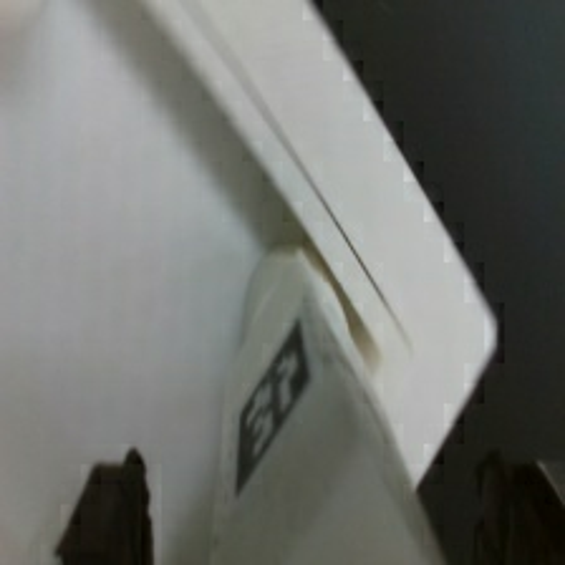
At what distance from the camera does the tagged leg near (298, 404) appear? Roughly 7.6 centimetres
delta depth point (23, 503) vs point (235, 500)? Roughly 7.2 centimetres
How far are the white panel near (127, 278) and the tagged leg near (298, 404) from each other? Roughly 8.7 centimetres
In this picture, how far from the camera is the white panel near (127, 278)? Roughly 14.0 centimetres
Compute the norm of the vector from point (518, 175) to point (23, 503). Roughly 19.7 centimetres
